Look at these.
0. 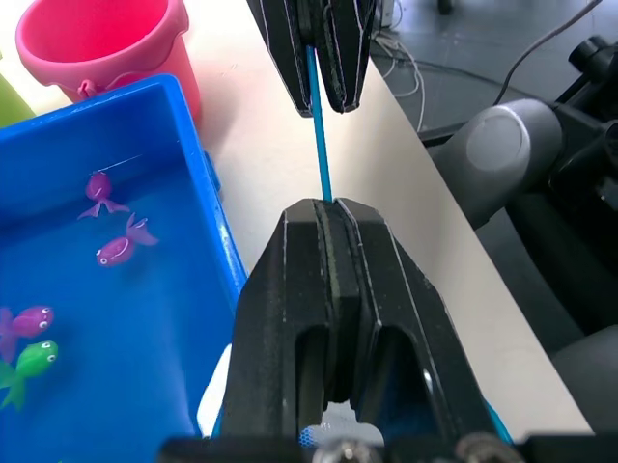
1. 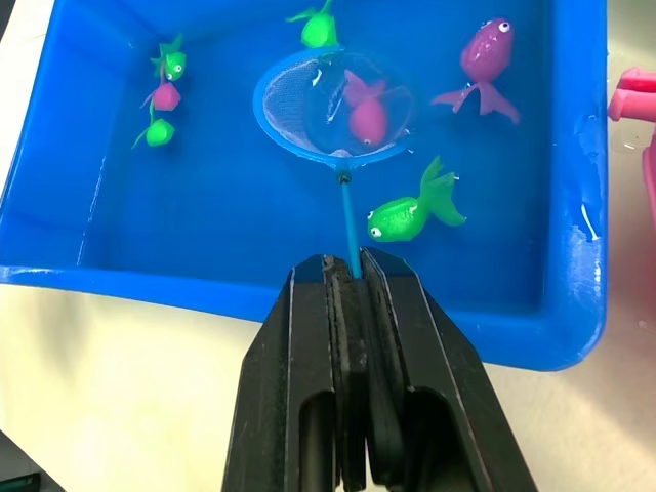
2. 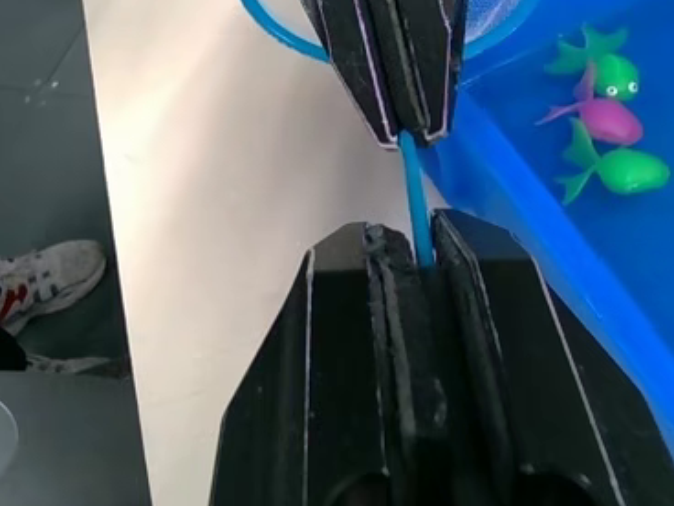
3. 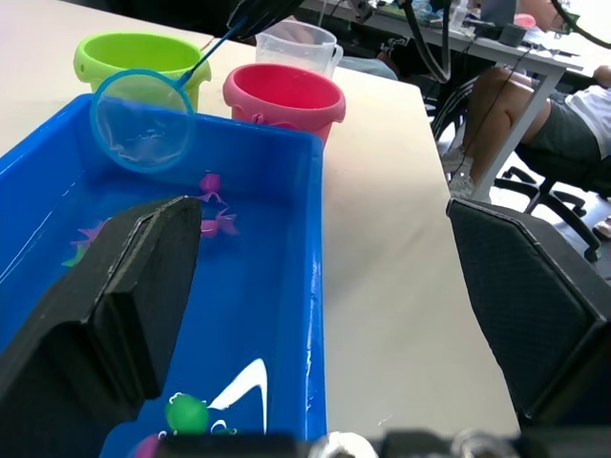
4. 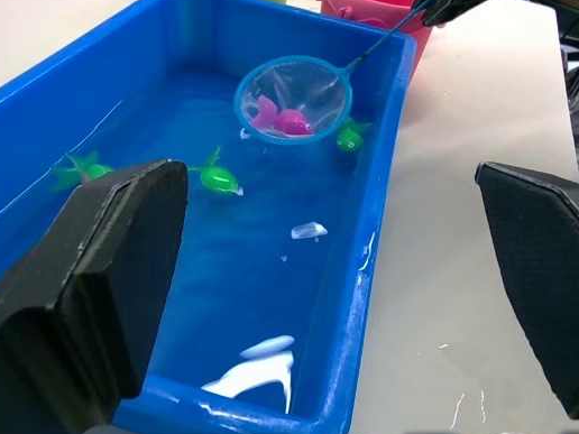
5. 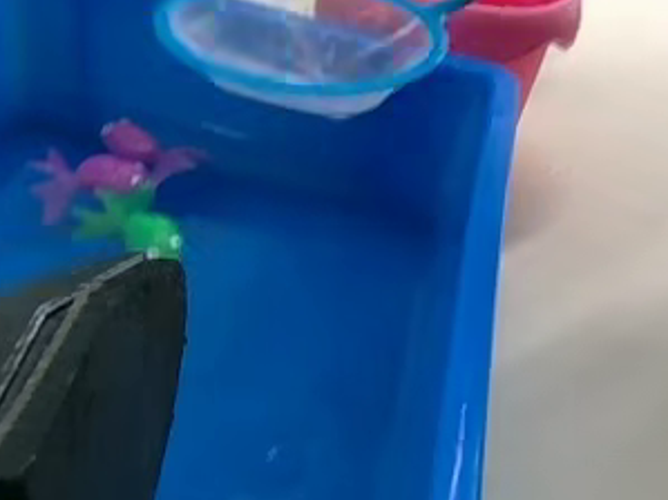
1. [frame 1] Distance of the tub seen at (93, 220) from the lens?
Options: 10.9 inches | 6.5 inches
10.9 inches
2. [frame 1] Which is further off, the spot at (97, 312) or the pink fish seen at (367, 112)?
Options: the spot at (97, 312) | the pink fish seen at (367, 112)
the spot at (97, 312)
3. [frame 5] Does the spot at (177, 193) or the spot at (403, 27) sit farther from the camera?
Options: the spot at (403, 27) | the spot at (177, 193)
the spot at (177, 193)
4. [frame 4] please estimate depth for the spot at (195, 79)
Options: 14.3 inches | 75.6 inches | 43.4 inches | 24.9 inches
14.3 inches
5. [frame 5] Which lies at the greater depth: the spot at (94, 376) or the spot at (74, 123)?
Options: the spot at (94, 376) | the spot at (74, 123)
the spot at (74, 123)
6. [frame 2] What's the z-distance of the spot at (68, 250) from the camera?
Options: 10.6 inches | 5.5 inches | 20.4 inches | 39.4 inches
39.4 inches
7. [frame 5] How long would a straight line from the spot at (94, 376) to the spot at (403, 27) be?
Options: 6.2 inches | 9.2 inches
9.2 inches
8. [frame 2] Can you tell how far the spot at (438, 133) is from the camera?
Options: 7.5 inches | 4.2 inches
4.2 inches
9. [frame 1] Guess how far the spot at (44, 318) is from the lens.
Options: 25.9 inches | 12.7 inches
12.7 inches
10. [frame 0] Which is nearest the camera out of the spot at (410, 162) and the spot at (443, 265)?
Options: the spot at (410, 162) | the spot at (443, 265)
the spot at (443, 265)
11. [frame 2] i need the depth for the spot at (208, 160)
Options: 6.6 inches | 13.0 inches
13.0 inches
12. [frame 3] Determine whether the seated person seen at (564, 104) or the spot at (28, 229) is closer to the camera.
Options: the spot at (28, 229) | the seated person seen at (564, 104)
the spot at (28, 229)
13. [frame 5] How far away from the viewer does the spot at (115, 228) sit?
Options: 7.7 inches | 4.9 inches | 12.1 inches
12.1 inches
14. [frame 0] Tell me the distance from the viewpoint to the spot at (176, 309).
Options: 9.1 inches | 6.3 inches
9.1 inches
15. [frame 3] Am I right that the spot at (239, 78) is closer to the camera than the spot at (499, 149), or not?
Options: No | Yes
Yes
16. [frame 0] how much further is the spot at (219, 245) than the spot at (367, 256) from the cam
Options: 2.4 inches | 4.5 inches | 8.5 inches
4.5 inches
